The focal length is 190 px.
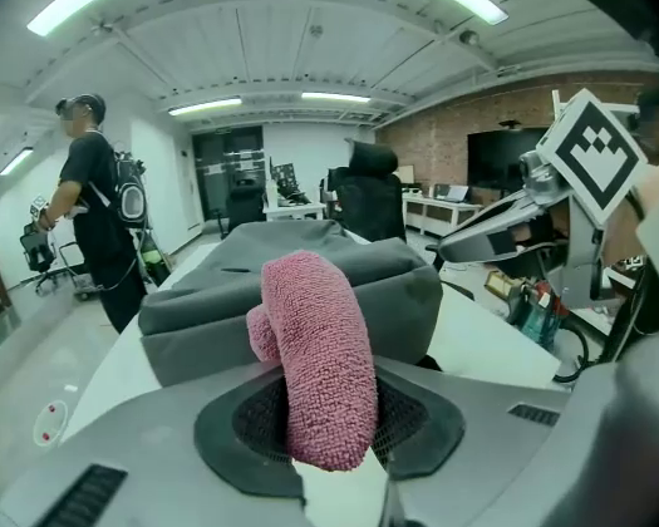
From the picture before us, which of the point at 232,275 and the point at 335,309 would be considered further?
the point at 232,275

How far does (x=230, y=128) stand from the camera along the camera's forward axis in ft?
12.096

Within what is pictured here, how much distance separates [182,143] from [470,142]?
529.5 centimetres

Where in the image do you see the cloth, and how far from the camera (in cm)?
(321,364), 7.7 cm

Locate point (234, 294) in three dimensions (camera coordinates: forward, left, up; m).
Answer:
(0.133, 0.072, -0.023)

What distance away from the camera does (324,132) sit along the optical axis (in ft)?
14.135

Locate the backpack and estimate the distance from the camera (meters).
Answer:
(207, 301), 0.127 meters

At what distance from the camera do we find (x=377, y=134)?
458.1 centimetres

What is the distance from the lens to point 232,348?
0.379ft

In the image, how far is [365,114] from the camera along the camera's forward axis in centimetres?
400.2

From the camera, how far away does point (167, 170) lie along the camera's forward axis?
2.638 meters

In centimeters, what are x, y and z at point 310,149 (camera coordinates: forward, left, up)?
(440.4, 46.5, 289.7)

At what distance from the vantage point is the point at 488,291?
1576 mm

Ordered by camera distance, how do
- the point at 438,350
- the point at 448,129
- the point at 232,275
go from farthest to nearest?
1. the point at 448,129
2. the point at 232,275
3. the point at 438,350

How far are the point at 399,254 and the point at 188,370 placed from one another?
0.193 m

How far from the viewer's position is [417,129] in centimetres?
325.1

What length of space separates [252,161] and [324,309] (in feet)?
17.010

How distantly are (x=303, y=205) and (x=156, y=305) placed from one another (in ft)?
6.077

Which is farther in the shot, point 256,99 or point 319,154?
point 319,154
